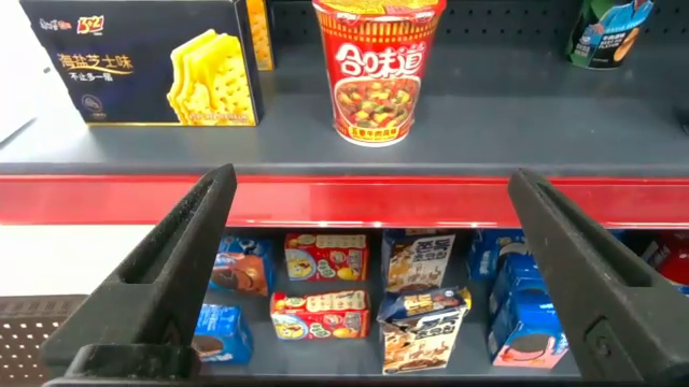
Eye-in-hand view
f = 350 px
Which side of the frame should the arm head for if it wants to touch the red shelf lip: right or left?
left
Camera's view: is leftward or rightward the way to push the red noodle cup so it ends up touching the red shelf lip?
leftward
